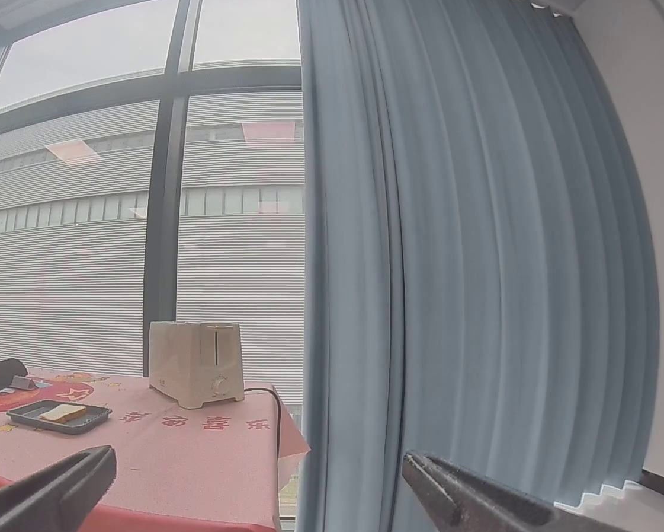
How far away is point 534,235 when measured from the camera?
3.803 feet

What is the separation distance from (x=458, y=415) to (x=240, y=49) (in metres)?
1.799

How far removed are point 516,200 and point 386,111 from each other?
23.97 inches

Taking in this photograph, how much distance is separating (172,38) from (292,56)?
1.923ft

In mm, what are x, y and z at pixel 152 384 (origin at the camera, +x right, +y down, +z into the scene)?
(-395, 265, 582)

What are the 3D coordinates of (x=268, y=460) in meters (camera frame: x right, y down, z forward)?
(-0.068, 0.234, 0.324)

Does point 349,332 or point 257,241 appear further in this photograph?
point 257,241

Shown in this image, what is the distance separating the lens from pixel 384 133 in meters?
1.085

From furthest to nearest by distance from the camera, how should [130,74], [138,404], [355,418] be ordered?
[130,74] > [355,418] > [138,404]

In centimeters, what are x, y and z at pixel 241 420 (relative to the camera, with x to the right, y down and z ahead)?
(-14.1, 25.5, 45.6)

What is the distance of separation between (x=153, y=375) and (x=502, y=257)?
1193 millimetres

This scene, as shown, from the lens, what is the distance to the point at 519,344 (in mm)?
1104

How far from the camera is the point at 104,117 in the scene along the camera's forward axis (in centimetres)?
115.3

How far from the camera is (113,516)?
16.6 cm

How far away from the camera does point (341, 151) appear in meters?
0.995

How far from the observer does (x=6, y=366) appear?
402 millimetres

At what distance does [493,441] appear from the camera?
40.68 inches

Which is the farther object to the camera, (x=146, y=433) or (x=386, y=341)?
(x=386, y=341)

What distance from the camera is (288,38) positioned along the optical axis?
1.339m

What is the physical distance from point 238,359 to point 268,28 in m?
1.577

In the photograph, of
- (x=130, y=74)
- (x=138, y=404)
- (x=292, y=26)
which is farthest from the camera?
(x=292, y=26)

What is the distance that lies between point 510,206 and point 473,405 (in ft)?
2.480

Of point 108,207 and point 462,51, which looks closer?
point 108,207
